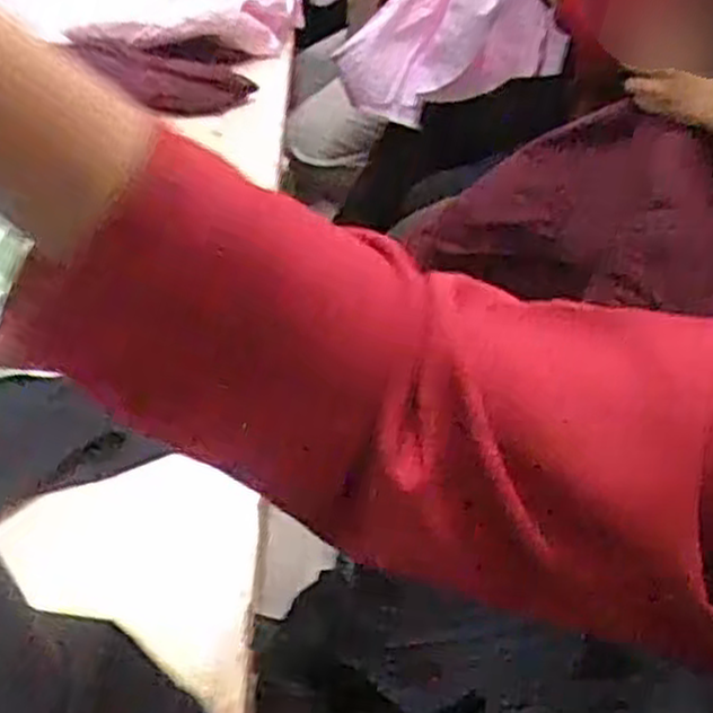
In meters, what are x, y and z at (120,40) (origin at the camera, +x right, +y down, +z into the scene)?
(-0.286, -0.383, 1.091)

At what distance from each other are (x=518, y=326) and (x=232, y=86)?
82.5 centimetres

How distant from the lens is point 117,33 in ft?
3.562

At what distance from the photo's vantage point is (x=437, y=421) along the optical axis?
1.028ft

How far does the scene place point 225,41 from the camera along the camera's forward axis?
1.182 m

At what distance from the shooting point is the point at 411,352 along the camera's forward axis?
31.4 cm

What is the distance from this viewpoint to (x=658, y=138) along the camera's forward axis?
875mm

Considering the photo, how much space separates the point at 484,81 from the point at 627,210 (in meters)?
0.650

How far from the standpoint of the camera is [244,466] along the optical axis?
0.314 metres

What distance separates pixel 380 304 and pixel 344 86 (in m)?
1.366

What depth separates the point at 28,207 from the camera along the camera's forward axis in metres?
0.248

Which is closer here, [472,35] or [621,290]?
[621,290]

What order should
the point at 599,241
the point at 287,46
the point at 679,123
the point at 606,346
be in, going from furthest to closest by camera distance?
the point at 287,46
the point at 599,241
the point at 679,123
the point at 606,346

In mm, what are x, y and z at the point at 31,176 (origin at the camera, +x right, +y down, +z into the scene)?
(-86, -48, 240)

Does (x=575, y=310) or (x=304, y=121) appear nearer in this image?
(x=575, y=310)

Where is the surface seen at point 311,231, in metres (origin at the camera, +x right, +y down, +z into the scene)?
(-0.015, -0.043, 0.310)

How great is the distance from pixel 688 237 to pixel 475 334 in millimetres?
702

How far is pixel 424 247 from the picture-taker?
980 millimetres

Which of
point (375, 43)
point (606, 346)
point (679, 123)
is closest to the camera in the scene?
point (606, 346)

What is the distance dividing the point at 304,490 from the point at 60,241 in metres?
0.119

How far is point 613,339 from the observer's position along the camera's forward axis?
0.304 meters

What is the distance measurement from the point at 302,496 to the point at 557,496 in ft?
0.289

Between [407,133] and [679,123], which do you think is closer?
[679,123]
